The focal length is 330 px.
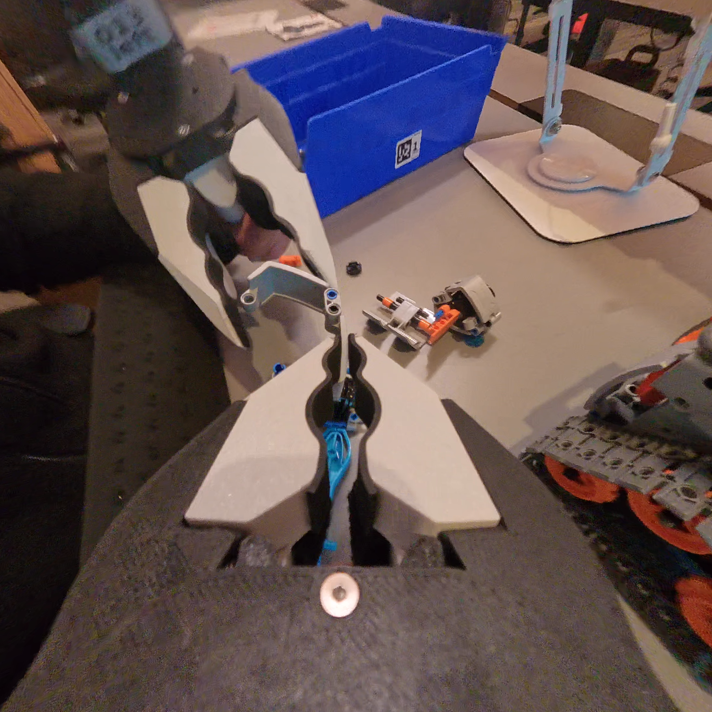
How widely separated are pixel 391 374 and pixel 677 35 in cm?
218.0

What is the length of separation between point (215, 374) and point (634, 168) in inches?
19.82

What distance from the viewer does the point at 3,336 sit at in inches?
9.64

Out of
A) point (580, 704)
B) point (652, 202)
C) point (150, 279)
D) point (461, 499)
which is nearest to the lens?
point (580, 704)

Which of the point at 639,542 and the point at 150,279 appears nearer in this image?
the point at 639,542

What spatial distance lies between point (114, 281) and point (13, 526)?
0.227m

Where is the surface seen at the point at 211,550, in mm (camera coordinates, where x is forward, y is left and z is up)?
(56, 26, -35)

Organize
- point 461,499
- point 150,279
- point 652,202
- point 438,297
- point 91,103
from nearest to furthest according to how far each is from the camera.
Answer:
1. point 461,499
2. point 438,297
3. point 150,279
4. point 652,202
5. point 91,103

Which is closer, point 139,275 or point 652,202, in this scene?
point 139,275

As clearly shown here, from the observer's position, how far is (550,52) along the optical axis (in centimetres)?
36.5

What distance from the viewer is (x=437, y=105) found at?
389mm

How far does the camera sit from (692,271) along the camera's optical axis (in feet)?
0.994

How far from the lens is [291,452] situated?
0.076 metres

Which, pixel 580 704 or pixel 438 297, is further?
pixel 438 297

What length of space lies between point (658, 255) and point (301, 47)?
0.484m

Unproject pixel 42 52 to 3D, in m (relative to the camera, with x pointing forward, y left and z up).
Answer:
(1.684, 1.610, 1.546)

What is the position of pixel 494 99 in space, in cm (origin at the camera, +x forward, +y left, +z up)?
(55.5, -22.1, 41.0)

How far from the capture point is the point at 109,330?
281 mm

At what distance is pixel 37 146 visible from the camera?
43.1 centimetres

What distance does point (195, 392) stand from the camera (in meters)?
0.241

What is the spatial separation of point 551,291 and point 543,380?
0.097 metres

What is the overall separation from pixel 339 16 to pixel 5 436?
136.7cm

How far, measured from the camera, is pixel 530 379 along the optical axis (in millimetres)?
251
